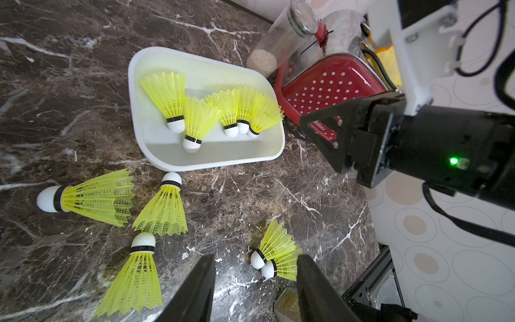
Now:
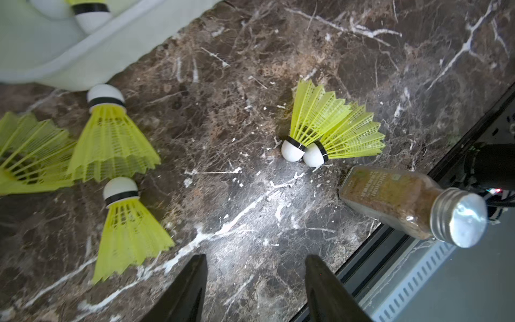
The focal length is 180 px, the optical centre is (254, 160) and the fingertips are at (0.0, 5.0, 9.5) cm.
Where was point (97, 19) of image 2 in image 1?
[193, 146]
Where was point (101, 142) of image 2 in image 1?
[163, 208]
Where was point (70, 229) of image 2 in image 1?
[78, 259]
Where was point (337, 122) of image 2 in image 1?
[287, 252]
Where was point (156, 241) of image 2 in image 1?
[157, 295]
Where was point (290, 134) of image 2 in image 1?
[260, 248]
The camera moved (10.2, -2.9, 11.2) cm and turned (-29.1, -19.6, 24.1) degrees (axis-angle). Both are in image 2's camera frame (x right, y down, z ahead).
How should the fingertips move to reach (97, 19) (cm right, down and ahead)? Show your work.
Match in image 1: (193, 146)
Lens distortion: small
Corrected for the turn = (193, 146) rotated by (29.1, 19.6, -24.1) degrees = (231, 65)
Disparity in x = 231 - 97 = 134 px
Pixels from centre = 231 - 254 = -23 px
Depth = (focal length * move right - pixels from centre * move ahead) / disparity = (180 * 10.2 - (-23) * 11.2) / 134 = (1836 - (-257.6)) / 134 = 2093.6 / 134 = 15.6 cm
Right of the camera ~ -13.7 cm
Down from the camera ~ -11.5 cm
From the fingertips = (right, down, depth) - fingertips = (-13.7, -11.5, 15.6) - (0.0, 5.0, 9.5) = (-13.7, -16.5, 6.1) cm
Is that point where the fingertips would close? no
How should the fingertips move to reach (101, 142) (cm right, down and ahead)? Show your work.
Match in image 1: (163, 208)
Lens distortion: small
Corrected for the turn = (163, 208) rotated by (29.1, 19.6, -24.1) degrees = (238, 133)
Disparity in x = 238 - 101 = 137 px
Pixels from centre = 238 - 254 = -16 px
Depth = (focal length * move right - pixels from centre * move ahead) / disparity = (180 * 10.2 - (-16) * 11.2) / 137 = (1836 - (-179.2)) / 137 = 2015.2 / 137 = 14.7 cm
Right of the camera = (x - centre x) * depth / focal length = (101 - 254) * 14.7 / 180 = -12.5 cm
Down from the camera = (y - centre y) * depth / focal length = (142 - 160) * 14.7 / 180 = -1.5 cm
From the fingertips = (right, down, depth) - fingertips = (-12.5, -1.5, 14.7) - (0.0, 5.0, 9.5) = (-12.5, -6.5, 5.2) cm
Is that point where the fingertips would close? no
